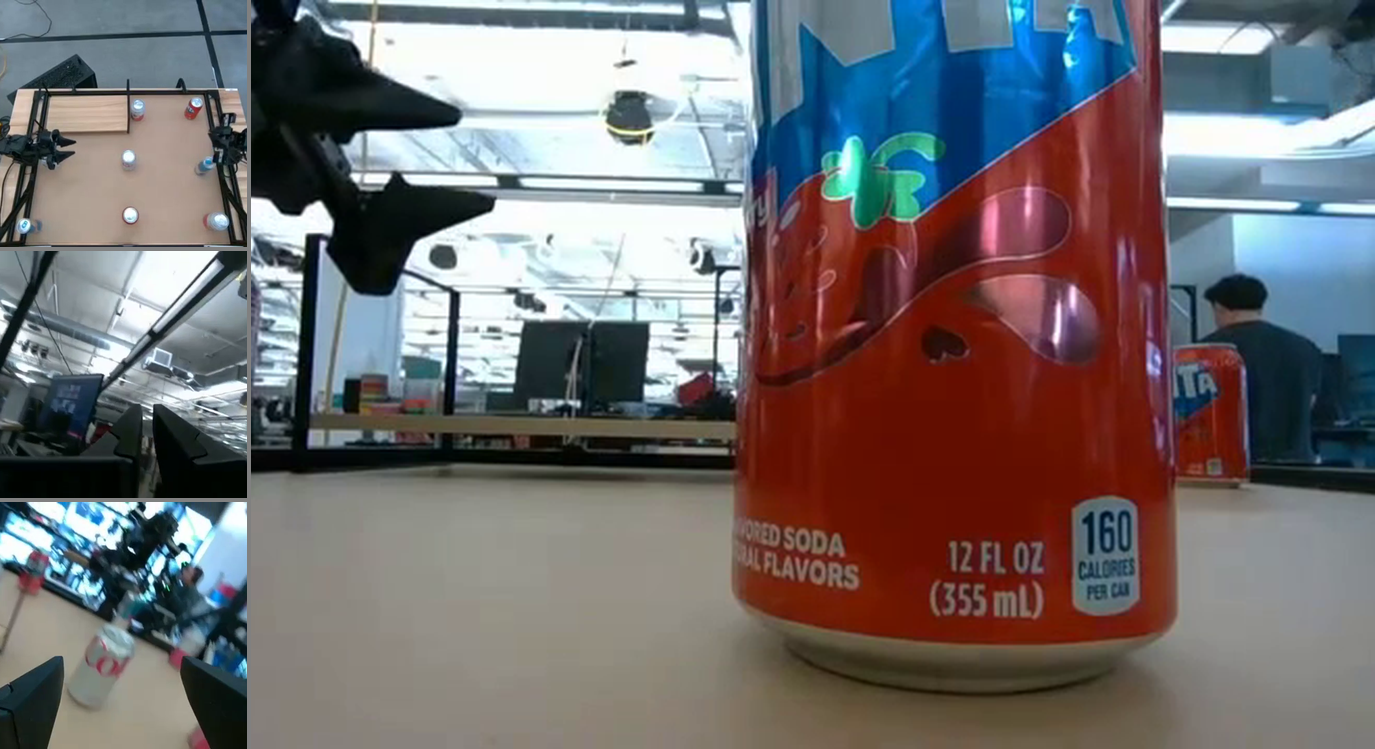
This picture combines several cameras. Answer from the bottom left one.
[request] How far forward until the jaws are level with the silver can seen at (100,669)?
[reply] Approximately 19.3 centimeters.
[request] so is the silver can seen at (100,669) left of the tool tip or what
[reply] Yes.
